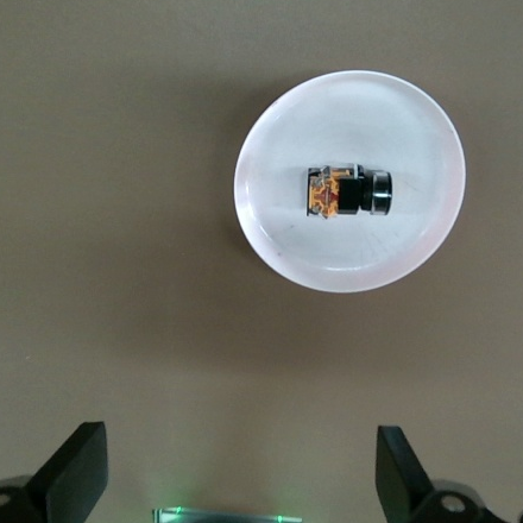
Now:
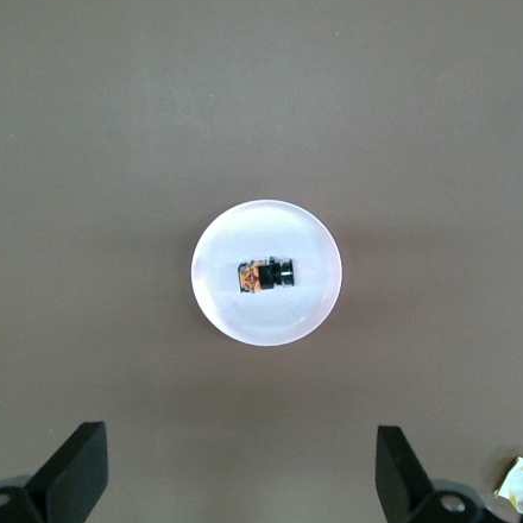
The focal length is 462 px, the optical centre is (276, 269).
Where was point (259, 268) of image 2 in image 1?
[341, 181]
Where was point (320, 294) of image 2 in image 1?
[417, 227]
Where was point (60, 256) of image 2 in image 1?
[32, 124]
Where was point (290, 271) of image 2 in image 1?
[388, 193]
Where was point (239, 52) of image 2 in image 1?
out of view
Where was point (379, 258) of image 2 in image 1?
[516, 186]
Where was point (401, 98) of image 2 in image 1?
out of view
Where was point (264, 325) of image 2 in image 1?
[328, 260]
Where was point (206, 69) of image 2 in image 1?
out of view
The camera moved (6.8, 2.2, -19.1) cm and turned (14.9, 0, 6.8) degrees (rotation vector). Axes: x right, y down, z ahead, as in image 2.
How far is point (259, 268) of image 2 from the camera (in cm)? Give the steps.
Match in image 1: (341, 181)
Lens distortion: small
Corrected for the turn = (341, 181) rotated by (-14.9, 0, -6.8) degrees = (336, 295)
Parallax in x = 336 − 259 = 77 px
Pixels from centre = 336 − 276 = 60 px
Depth = (focal length × move right − pixels from centre × move ahead) ÷ parallax = (462 × 6.8 − 60 × (-19.1)) ÷ 77 = (3141.6 − (-1146)) ÷ 77 = 4287.6 ÷ 77 = 55.7 cm
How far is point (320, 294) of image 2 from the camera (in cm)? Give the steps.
Match in image 1: (417, 227)
Lens distortion: small
Corrected for the turn = (417, 227) rotated by (-14.9, 0, -6.8) degrees = (419, 331)
Parallax in x = 419 − 320 = 99 px
Pixels from centre = 419 − 276 = 143 px
Depth = (focal length × move right − pixels from centre × move ahead) ÷ parallax = (462 × 6.8 − 143 × (-19.1)) ÷ 99 = (3141.6 − (-2731.3)) ÷ 99 = 5872.9 ÷ 99 = 59.3 cm
